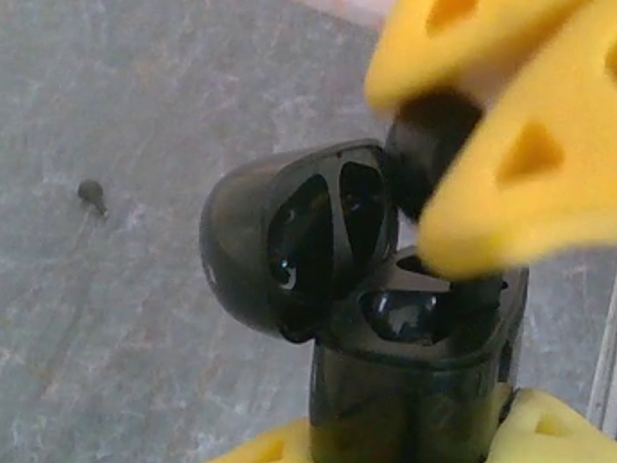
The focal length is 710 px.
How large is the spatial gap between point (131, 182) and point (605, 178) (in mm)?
506

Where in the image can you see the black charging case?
[408, 406]

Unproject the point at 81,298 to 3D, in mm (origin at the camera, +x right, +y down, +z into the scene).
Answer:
(-139, 41, 460)

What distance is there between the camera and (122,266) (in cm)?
48.1

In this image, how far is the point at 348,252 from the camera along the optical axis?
0.085m

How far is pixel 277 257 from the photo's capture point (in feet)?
0.246

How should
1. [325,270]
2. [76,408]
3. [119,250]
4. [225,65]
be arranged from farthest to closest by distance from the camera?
[225,65] → [119,250] → [76,408] → [325,270]

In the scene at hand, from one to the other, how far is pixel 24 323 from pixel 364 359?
41.4 centimetres

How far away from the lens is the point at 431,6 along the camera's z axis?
0.064m

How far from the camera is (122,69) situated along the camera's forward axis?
25.02 inches

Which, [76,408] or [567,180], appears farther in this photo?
[76,408]

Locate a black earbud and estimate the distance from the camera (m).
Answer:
(436,133), 0.069 m

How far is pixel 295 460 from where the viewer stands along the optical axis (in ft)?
0.259

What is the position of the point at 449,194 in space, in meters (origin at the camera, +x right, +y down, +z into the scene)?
(0.013, -0.003, 0.064)

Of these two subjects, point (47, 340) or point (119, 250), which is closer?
point (47, 340)

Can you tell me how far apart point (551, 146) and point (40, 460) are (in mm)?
385

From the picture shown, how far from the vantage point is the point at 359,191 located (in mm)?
89

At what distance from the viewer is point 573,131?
5.7 cm

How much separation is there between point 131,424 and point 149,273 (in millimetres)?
107
